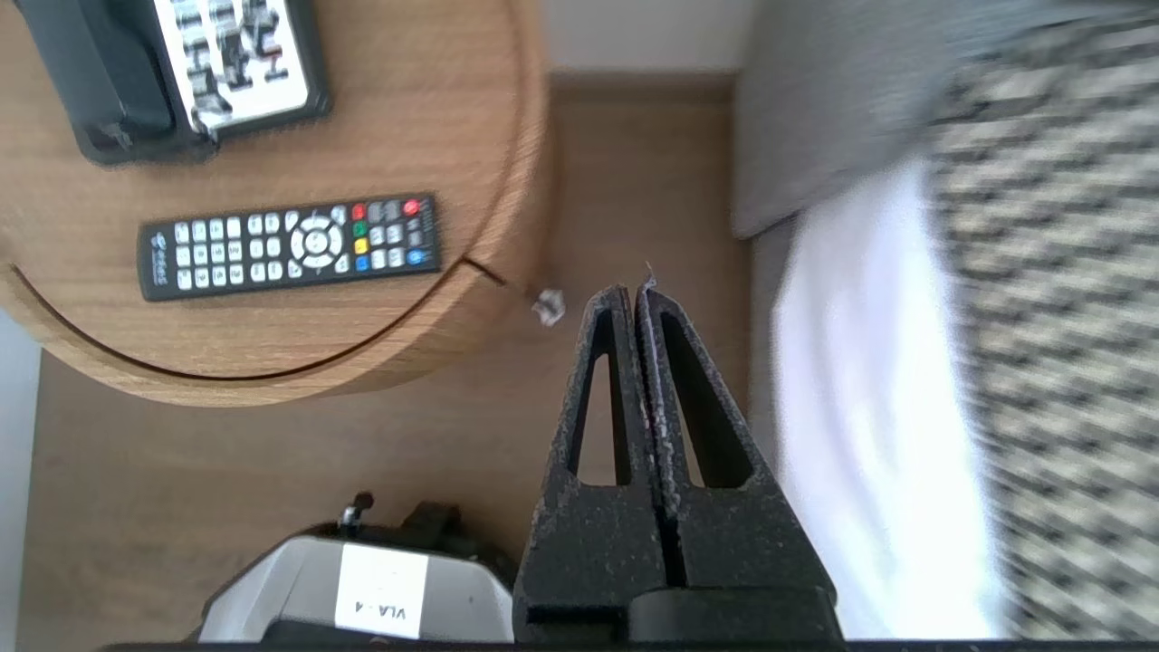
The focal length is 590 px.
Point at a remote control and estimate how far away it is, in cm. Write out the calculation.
Pixel: (351, 241)
Edge pixels: (138, 263), (436, 231)
Apparent span = √((436 − 138)² + (263 − 231)²) = 300 px
True span ≈ 20.8 cm
Depth = focal length × true span / apparent span = 590 × 20.8 / 300 = 40.9 cm
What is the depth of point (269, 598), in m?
0.711
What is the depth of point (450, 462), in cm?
91.8
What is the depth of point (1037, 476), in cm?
31.6
